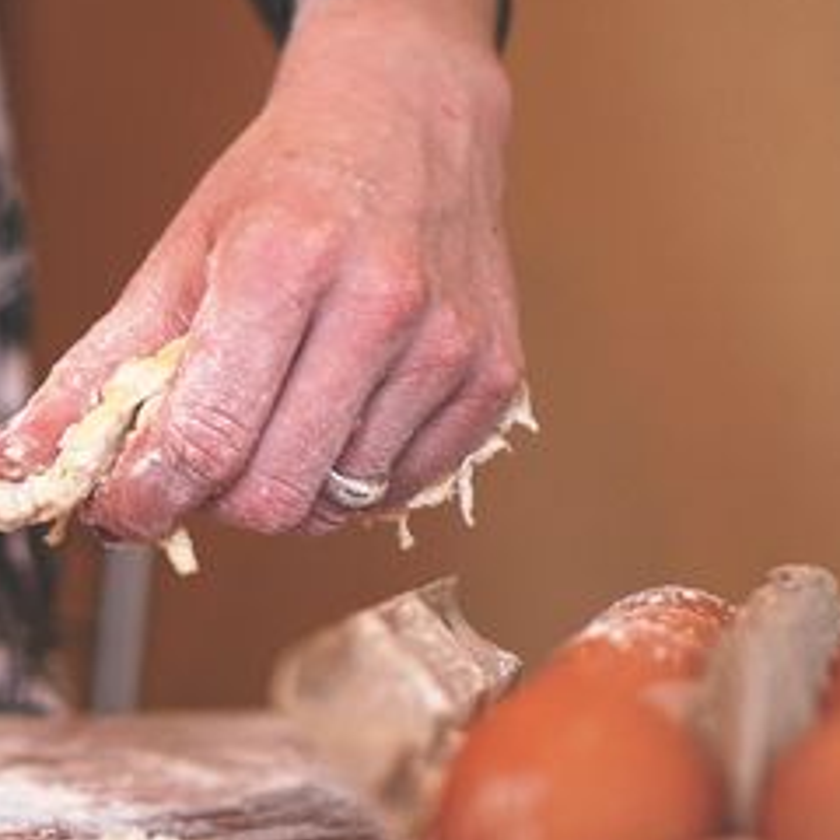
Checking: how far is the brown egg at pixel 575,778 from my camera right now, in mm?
621

